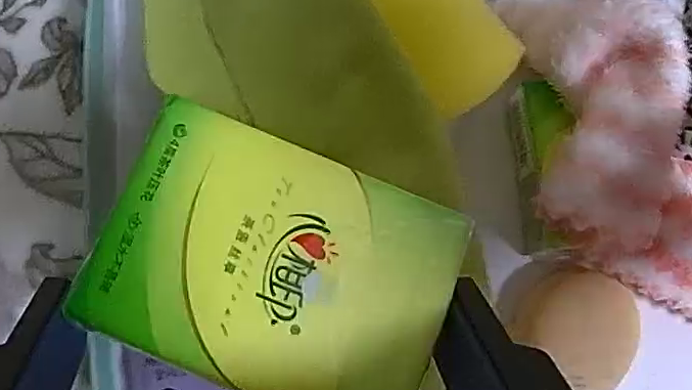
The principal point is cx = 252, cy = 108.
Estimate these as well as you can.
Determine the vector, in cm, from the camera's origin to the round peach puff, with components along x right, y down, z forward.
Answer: (10.8, 6.9, 18.7)
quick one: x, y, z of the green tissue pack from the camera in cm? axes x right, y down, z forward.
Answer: (0.4, 2.5, 10.5)
